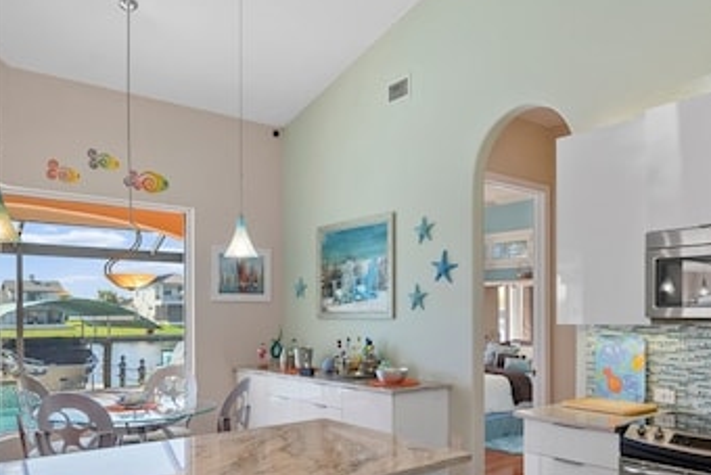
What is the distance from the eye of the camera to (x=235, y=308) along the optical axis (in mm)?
5744

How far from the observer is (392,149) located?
4867mm

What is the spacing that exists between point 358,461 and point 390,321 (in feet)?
8.97

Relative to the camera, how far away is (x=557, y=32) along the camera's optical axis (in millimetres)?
3721

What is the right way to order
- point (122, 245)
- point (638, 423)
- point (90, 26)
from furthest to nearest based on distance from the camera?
1. point (122, 245)
2. point (90, 26)
3. point (638, 423)

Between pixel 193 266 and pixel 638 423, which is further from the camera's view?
pixel 193 266

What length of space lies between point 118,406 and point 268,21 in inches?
118

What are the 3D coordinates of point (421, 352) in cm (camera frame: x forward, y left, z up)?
(436, -52, -90)

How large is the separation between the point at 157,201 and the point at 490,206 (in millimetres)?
4838

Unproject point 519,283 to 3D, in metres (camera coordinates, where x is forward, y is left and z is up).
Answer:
(8.05, -2.34, -0.68)

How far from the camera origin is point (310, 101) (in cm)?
586

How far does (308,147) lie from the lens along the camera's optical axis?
5863 mm

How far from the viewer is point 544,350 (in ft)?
17.0

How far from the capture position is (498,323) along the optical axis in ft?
30.1

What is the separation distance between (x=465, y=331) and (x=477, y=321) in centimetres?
12

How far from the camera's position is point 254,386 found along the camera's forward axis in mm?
5363

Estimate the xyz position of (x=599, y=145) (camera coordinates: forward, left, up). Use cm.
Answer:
(307, -129, 47)

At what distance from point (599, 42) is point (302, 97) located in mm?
2982

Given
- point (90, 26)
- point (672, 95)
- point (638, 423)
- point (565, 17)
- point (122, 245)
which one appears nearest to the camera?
point (638, 423)

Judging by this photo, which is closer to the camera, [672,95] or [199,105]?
[672,95]

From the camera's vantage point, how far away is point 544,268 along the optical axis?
5.22 metres

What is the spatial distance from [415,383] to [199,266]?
2500 millimetres

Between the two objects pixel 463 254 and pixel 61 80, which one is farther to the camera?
pixel 61 80
